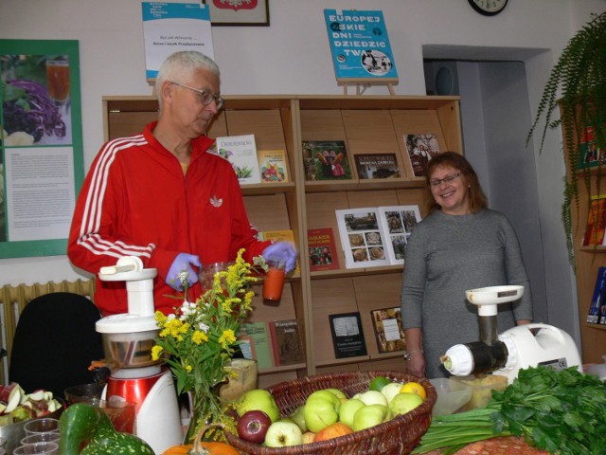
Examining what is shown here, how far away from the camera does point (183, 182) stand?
7.50 feet

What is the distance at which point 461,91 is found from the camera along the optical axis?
540 centimetres

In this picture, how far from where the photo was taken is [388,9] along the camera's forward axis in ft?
12.2

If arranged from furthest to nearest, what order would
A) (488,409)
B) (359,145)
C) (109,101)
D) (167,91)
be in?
(359,145), (109,101), (167,91), (488,409)

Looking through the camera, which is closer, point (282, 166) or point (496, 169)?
point (282, 166)

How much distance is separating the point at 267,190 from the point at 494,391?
2.19 metres

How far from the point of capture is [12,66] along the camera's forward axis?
10.2 ft

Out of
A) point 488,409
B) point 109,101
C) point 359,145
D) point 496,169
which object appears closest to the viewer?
point 488,409

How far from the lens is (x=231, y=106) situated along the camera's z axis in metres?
3.28

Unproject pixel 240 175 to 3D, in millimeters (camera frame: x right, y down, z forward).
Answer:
(-330, -270, 3176)

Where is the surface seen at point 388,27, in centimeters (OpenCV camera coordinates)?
(52, -122, 370)

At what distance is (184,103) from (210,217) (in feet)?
1.45

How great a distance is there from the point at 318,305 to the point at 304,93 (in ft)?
4.02

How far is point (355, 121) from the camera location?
356cm

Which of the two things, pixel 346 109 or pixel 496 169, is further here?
pixel 496 169

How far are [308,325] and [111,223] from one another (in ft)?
4.27

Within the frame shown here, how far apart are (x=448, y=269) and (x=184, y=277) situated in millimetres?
1567

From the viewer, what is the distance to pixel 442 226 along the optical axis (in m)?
2.59

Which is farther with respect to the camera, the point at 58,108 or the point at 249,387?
the point at 58,108

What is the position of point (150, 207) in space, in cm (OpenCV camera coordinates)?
(-56, -7, 221)

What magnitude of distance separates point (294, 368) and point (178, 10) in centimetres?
195

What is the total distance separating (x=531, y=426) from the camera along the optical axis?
1.08 metres

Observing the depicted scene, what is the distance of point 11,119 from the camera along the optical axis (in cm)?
308
